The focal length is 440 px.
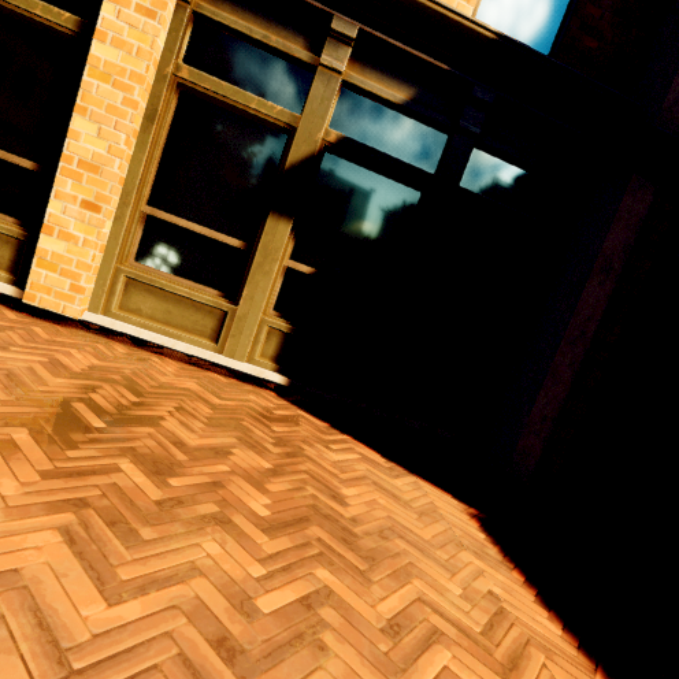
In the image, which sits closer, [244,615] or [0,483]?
[244,615]

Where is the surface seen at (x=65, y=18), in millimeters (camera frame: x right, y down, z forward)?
(-2483, -2887, 4109)

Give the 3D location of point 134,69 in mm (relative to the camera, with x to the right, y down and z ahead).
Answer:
(-1833, -2404, 4042)

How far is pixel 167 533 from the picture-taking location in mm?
1756

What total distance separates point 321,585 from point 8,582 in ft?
3.56

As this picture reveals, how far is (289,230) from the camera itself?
4.53 m

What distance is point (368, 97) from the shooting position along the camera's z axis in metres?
4.59

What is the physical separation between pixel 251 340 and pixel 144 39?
284 cm

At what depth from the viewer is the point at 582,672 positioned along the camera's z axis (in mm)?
1812

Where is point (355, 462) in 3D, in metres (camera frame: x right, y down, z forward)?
(0.12, 0.98, 3.44)

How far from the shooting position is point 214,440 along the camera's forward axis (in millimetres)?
2868

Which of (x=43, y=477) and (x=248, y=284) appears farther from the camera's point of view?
(x=248, y=284)

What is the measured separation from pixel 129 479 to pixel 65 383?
1.26 m

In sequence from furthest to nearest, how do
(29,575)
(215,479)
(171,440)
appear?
(171,440)
(215,479)
(29,575)

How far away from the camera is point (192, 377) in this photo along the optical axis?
4.18 m

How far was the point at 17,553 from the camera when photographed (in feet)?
4.54

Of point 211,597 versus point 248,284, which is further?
point 248,284

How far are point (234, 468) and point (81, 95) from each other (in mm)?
3678

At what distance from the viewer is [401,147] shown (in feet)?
15.4

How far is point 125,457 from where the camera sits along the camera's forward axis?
223cm

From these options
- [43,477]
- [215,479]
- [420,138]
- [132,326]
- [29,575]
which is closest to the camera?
[29,575]

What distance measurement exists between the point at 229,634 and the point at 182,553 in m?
0.41

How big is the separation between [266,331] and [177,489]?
270 centimetres
